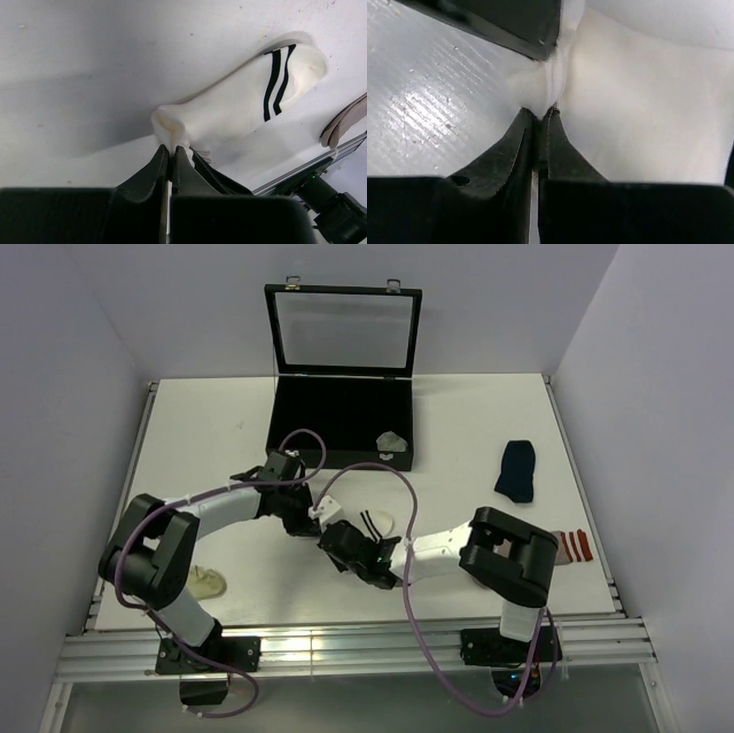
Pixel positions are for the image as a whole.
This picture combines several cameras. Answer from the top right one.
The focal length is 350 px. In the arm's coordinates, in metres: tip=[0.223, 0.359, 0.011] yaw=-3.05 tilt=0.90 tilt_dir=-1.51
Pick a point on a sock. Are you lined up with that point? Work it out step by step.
Sock: pixel (659, 113)
Going straight down, the gripper lands at: (539, 117)
Error right in the image ≈ 0.054 m
Error up in the image ≈ 0.002 m
Image right, in the arm's axes = (cos(yaw), sin(yaw)) = (cos(-3.05), sin(-3.05)) = (-0.996, -0.091)
Image up, in the arm's axes = (-sin(yaw), cos(yaw)) = (0.091, -0.996)
Move = error right × image right + error up × image up = 0.054 × (-0.996, -0.091) + 0.002 × (0.091, -0.996) = (-0.054, -0.007) m
Target = tip + move = (0.223, 0.359) + (-0.054, -0.007) = (0.169, 0.352) m
Length of the move = √((-0.054)² + (-0.007)²) = 0.054 m
Lined up (within 0.02 m)? 0.054 ≥ 0.02, so no
